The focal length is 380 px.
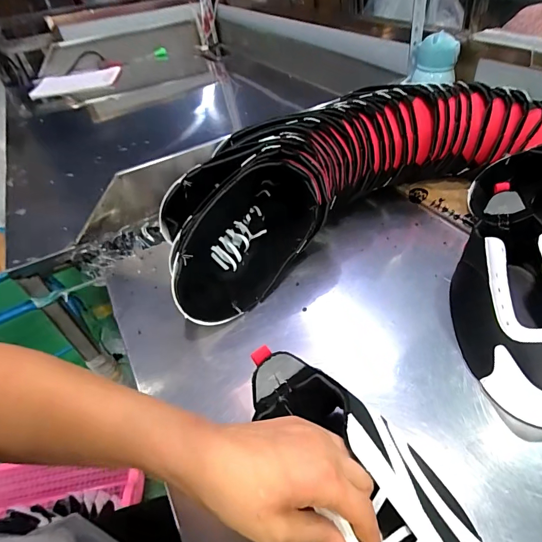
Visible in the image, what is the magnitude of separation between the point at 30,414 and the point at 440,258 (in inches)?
18.80

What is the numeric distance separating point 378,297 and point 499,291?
145mm

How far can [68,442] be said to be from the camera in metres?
0.261

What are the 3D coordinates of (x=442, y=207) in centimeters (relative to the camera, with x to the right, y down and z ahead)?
(28.1, -10.3, 59.0)

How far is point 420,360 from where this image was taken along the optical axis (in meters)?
0.405

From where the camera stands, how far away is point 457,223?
559 mm

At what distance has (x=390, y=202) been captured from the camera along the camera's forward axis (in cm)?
65.1

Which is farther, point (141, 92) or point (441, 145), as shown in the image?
point (141, 92)

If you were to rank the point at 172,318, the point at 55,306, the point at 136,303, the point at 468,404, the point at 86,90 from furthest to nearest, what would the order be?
the point at 86,90 > the point at 55,306 > the point at 136,303 > the point at 172,318 > the point at 468,404

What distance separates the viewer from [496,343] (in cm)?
36.4

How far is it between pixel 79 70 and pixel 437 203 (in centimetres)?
174.2

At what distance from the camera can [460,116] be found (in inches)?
21.67

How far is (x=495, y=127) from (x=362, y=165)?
0.676ft

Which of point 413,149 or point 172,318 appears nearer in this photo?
point 172,318

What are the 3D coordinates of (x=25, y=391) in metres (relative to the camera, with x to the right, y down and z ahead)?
(-0.162, 0.081, 0.276)

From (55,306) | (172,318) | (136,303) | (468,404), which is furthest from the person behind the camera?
(55,306)

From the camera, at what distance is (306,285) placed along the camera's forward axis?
1.728 feet

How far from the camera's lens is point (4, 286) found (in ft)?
4.129

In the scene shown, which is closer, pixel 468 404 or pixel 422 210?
pixel 468 404

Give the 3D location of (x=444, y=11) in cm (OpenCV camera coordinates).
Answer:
(91.5, -135.9, 191.4)

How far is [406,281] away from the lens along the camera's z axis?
1.606ft

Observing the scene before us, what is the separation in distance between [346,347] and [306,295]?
0.103m

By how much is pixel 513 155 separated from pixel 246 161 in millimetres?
387
